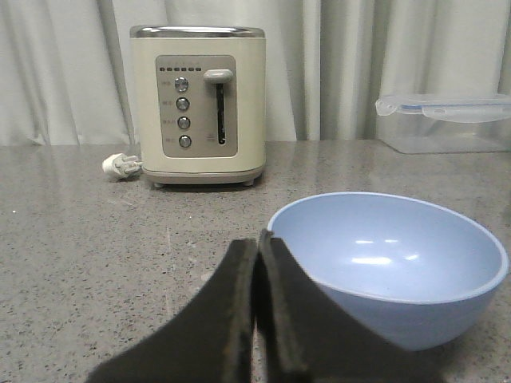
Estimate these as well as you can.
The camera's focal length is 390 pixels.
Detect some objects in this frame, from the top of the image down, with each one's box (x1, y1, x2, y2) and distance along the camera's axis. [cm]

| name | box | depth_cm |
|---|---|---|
| cream toaster | [130, 26, 266, 187] | 41.4 |
| clear plastic container | [375, 94, 511, 154] | 58.5 |
| blue bowl | [268, 192, 509, 350] | 27.4 |

